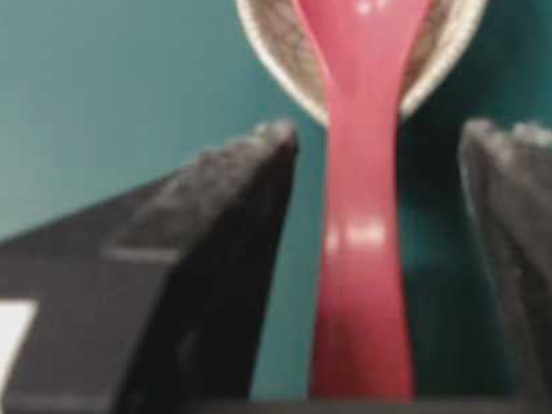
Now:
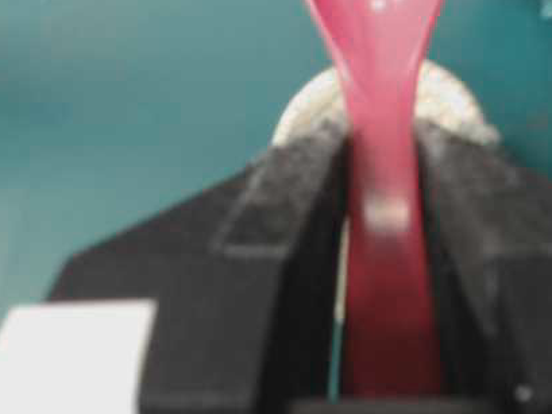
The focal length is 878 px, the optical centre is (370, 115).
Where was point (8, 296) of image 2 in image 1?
out of view
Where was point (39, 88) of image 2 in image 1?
out of view
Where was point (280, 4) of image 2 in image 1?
out of view
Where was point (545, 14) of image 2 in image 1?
out of view
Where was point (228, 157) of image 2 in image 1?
out of view
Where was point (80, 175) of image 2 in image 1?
out of view
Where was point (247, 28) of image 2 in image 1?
out of view
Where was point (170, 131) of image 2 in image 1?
out of view
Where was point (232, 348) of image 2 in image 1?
on the gripper
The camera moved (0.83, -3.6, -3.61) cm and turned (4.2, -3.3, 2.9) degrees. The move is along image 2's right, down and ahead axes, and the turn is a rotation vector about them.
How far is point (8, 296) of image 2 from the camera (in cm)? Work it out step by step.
Same point in image 1: out of view, so can't triangulate
Depth by eye ~ 26.5 cm
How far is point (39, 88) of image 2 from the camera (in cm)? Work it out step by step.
Same point in image 1: out of view, so can't triangulate
Depth by eye ~ 32.1 cm
